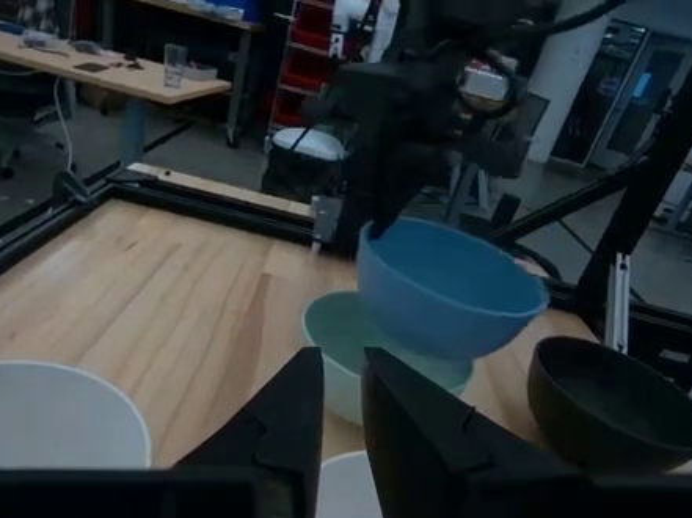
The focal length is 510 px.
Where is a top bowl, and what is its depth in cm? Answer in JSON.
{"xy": [463, 321], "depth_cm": 34.2}
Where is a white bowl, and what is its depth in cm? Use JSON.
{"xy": [16, 415], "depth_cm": 31.5}
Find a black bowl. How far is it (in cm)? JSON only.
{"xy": [620, 410], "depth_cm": 50.1}
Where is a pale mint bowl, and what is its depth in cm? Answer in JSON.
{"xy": [341, 330], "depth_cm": 49.1}
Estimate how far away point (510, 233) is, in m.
0.757
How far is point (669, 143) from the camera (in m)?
0.658
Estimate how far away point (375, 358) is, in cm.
9.8
